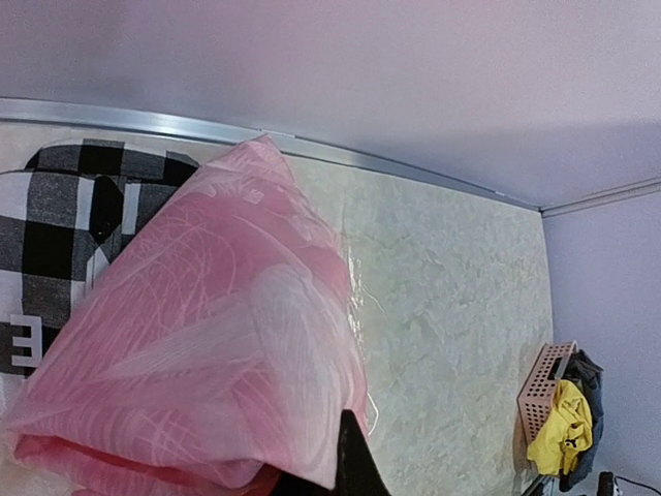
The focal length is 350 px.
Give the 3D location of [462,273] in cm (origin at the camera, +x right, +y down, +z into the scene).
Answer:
(21.6, 4.9, 53.8)

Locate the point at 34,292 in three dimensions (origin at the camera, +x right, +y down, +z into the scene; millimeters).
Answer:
(-201, 34, 182)

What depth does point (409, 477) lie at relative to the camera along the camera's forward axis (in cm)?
40.9

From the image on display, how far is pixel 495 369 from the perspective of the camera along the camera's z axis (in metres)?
0.566

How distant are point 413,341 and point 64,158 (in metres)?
0.443

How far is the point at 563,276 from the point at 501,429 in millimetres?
481

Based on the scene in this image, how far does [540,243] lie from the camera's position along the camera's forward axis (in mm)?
780

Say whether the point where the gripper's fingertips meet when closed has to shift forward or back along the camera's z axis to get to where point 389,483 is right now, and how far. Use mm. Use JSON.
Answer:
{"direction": "back", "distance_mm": 35}

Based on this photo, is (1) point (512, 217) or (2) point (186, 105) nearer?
(2) point (186, 105)

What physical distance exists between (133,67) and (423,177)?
41.9 centimetres

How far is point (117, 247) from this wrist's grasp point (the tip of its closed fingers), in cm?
20.5

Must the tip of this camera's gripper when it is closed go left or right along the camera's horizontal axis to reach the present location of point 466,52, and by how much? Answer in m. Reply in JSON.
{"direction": "right", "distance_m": 0.115}

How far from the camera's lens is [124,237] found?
0.744ft

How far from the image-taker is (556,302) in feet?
2.699

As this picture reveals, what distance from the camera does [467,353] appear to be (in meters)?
0.517

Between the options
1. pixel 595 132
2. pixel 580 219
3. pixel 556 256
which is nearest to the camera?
pixel 595 132

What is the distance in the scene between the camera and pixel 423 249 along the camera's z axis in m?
0.488

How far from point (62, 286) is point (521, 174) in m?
0.666

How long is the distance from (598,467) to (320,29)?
1.158 m

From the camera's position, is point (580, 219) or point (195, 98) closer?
point (195, 98)

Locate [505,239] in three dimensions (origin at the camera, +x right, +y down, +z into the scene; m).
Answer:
(0.360, -0.007, 0.652)

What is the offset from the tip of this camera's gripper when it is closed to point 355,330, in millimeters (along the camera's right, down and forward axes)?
(32, 47, 302)

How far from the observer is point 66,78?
0.220 m

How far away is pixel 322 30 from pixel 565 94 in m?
0.272

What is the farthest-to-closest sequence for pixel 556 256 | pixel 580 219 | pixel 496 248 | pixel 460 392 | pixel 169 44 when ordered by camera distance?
pixel 556 256
pixel 580 219
pixel 496 248
pixel 460 392
pixel 169 44

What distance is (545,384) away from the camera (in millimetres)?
592

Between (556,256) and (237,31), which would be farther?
(556,256)
